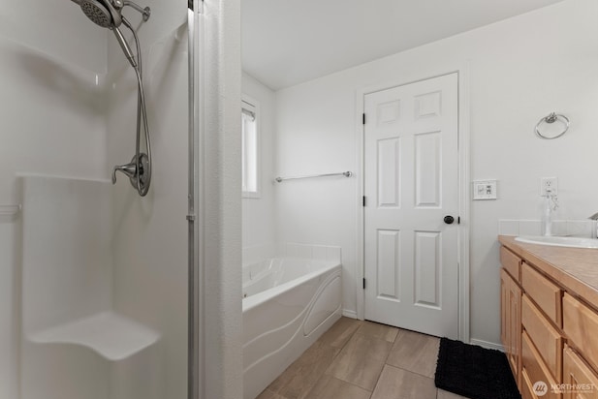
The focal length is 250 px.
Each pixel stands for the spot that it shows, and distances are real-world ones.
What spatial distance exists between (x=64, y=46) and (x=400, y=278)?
8.85ft

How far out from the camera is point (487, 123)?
1819 millimetres

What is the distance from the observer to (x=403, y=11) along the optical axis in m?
1.68

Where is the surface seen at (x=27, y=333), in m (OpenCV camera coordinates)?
(-1.27, 0.63, 1.15)

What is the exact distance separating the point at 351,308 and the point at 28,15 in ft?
9.32

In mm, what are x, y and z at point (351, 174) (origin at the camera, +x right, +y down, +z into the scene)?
(482, -229, 2327)

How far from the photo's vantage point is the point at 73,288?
1.32 m

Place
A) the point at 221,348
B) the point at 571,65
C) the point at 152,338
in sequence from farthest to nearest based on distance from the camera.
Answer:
the point at 571,65 > the point at 152,338 > the point at 221,348

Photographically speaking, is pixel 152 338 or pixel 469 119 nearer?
pixel 152 338

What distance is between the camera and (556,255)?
0.97m

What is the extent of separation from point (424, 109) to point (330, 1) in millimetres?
1061

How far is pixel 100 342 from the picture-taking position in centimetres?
119

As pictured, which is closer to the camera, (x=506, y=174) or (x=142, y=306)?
(x=142, y=306)

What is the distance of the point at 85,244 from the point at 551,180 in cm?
283

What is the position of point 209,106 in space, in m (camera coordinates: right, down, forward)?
(-0.32, -0.34, 0.90)

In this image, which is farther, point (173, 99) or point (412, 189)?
point (412, 189)

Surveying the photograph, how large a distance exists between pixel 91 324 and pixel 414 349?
203 centimetres

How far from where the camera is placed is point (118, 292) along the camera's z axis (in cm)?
133

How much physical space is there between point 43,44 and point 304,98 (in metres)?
1.94

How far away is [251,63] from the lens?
2259mm

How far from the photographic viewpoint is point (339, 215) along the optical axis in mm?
2395

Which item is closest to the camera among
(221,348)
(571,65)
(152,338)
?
(221,348)

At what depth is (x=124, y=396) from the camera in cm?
110
